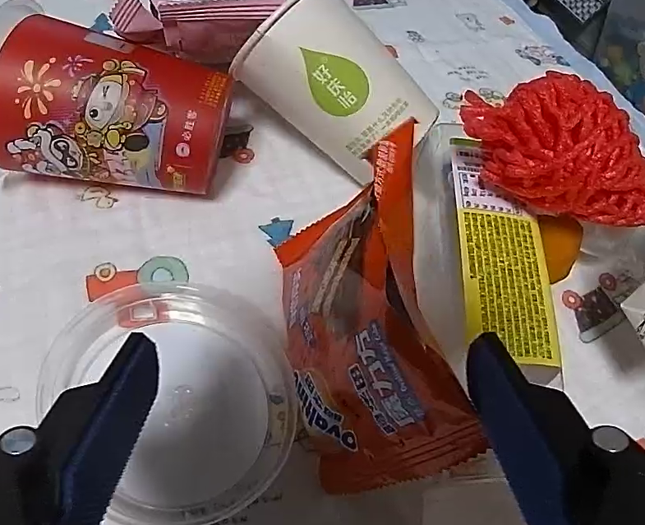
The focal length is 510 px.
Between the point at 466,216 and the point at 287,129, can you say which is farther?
the point at 287,129

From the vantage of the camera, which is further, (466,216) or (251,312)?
(251,312)

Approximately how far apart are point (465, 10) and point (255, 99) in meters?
0.22

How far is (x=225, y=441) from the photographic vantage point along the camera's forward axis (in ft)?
0.58

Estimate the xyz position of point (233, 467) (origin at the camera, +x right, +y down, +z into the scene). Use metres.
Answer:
(-0.032, 0.075, 0.173)

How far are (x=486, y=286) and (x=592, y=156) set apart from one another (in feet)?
0.19

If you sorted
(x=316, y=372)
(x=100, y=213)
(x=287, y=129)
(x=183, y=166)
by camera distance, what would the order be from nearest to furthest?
(x=316, y=372), (x=183, y=166), (x=100, y=213), (x=287, y=129)

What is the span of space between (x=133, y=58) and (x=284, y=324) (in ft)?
0.42

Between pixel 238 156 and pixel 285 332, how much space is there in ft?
0.33

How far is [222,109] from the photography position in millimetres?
198

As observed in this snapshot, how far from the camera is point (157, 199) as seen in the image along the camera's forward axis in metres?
0.23

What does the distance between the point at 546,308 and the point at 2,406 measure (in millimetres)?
209

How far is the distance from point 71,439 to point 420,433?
0.09 meters

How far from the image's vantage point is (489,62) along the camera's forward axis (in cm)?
33.5

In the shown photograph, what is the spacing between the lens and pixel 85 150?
191 millimetres

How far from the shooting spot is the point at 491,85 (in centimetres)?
31.8

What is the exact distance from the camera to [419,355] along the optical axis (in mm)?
119

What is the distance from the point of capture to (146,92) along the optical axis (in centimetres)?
18.8

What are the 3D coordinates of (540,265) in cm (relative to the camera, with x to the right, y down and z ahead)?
(7.8, 0.2, 17.1)

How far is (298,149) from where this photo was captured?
26.1cm

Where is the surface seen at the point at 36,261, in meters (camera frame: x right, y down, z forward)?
(-0.130, 0.002, 0.206)

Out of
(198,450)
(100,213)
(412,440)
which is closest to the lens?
(412,440)

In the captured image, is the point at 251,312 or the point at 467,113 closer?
the point at 467,113
